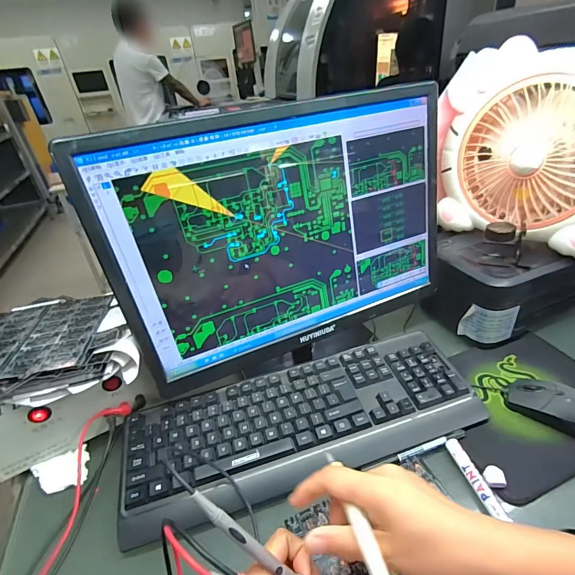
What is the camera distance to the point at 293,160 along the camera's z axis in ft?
1.396

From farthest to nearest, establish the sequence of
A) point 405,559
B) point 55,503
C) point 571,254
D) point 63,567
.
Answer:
1. point 571,254
2. point 55,503
3. point 63,567
4. point 405,559

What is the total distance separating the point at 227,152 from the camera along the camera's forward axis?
1.311 ft

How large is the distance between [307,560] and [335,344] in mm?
343

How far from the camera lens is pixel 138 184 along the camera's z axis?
1.240 ft

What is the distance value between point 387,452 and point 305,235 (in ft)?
0.923

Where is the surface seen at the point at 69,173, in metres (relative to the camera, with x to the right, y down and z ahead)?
(-0.200, -0.103, 0.355)

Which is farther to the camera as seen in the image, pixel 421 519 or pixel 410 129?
pixel 410 129

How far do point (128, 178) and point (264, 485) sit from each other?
0.349 meters

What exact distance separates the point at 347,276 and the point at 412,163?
0.569ft

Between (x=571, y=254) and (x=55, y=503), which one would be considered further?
(x=571, y=254)

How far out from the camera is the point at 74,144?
347 mm

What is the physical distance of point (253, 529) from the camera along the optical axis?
0.349 m

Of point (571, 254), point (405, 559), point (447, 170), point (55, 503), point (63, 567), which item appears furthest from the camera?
point (447, 170)

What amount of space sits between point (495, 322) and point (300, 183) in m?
0.347

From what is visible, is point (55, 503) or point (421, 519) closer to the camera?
point (421, 519)

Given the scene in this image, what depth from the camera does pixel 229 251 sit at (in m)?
0.428

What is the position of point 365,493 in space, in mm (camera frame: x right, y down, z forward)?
(56, 147, 238)

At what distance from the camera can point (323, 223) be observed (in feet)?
1.519

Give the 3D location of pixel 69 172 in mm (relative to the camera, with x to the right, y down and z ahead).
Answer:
(-200, -104, 354)

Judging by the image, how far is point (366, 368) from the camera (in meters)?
0.480

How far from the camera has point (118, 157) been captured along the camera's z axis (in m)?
0.366

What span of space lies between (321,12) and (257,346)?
2.326 m
